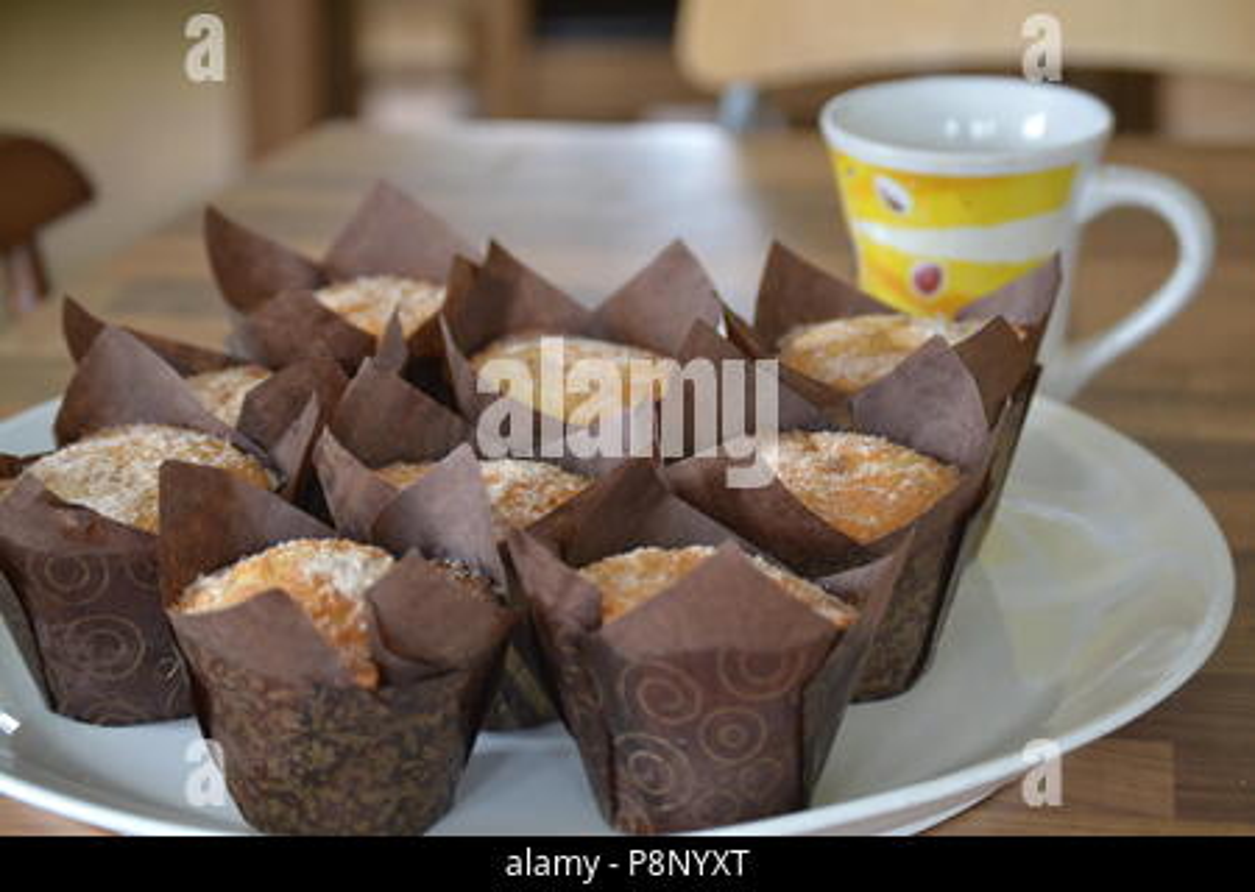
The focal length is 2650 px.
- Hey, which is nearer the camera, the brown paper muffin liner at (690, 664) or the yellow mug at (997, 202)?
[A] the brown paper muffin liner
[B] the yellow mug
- [A] the brown paper muffin liner
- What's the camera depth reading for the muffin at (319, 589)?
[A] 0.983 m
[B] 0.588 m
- [B] 0.588 m
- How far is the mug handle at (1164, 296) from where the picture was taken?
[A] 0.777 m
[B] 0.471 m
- [A] 0.777 m
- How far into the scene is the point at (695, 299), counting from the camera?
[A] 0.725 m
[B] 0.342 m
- [A] 0.725 m
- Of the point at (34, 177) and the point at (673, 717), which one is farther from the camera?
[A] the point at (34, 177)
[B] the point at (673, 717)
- [A] the point at (34, 177)
